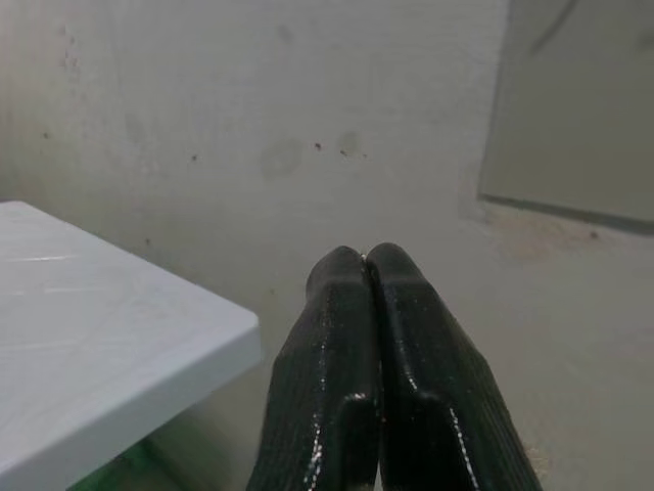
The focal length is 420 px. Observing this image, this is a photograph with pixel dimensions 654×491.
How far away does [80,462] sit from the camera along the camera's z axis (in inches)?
10.79

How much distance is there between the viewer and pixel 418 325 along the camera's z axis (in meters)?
0.066

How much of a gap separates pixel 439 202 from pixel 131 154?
62.1 centimetres

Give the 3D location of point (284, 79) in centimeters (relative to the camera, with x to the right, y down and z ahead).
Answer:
(-4.8, -18.4, 48.1)

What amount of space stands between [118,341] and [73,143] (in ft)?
2.211

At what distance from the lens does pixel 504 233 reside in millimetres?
366

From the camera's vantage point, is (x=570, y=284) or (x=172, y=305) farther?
(x=172, y=305)

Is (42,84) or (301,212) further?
(42,84)

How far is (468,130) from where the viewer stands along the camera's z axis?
361 mm

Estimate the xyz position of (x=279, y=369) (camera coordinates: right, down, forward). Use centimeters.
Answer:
(-0.7, 2.0, 6.4)

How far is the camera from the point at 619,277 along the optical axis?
1.045 feet

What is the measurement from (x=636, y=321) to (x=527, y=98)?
0.191m

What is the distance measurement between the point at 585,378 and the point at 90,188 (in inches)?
36.59

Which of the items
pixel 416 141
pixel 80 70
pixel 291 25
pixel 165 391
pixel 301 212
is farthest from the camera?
pixel 80 70

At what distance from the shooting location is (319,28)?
17.06 inches

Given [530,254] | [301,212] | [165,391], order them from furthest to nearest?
[301,212] → [530,254] → [165,391]

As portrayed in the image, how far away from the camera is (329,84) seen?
0.445 metres

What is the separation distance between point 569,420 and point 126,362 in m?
0.396

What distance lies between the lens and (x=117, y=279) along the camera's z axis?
1.661 ft

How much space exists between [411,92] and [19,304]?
1.542 ft

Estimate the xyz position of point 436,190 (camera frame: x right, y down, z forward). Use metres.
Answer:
(0.105, -0.046, 0.398)

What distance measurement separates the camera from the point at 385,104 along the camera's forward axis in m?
0.409

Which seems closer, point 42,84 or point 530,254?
point 530,254
